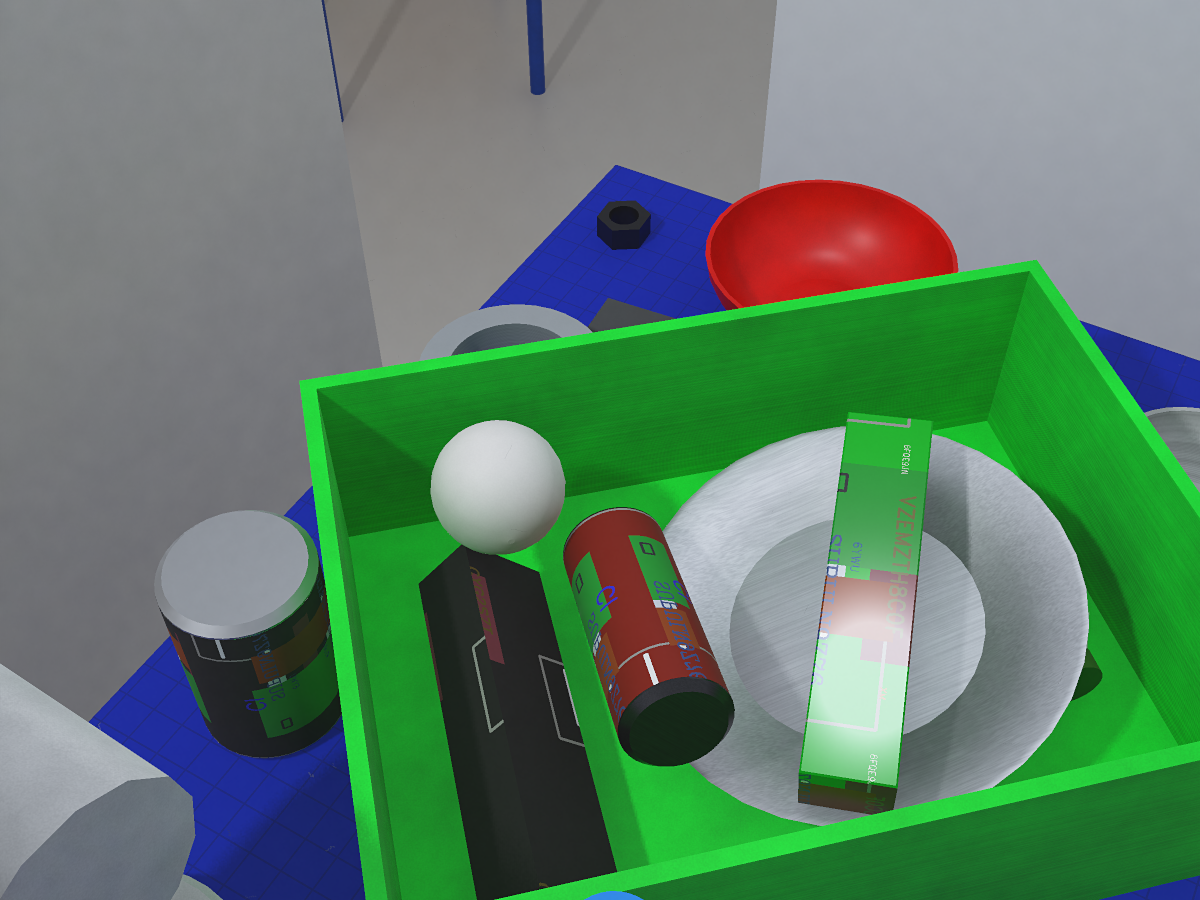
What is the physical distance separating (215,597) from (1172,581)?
448 millimetres

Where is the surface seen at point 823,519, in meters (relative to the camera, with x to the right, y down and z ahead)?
(0.119, 0.037, 0.742)

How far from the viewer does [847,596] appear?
0.645 m

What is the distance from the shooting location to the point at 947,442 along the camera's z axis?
2.397 feet

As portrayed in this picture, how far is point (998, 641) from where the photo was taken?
2.217 ft

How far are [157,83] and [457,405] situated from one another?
1.318ft

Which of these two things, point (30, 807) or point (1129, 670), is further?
point (1129, 670)

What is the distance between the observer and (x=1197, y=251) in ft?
3.868

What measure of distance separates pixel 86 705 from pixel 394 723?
560 mm

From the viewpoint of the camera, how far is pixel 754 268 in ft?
3.036

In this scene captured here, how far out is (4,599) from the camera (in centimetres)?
102.0

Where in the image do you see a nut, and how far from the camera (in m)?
(623,225), 0.949 m

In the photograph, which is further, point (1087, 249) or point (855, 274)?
point (1087, 249)

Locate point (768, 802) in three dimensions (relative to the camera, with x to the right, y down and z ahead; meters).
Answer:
(0.078, 0.163, 0.645)

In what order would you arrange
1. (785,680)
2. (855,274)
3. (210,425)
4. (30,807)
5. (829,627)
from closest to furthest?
1. (30,807)
2. (829,627)
3. (785,680)
4. (855,274)
5. (210,425)

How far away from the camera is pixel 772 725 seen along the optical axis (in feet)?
2.235

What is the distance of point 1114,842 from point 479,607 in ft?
0.991

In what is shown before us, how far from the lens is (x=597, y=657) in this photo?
0.642m

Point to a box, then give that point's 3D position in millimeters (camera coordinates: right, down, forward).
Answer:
(867,617), at (122, 76, 638)
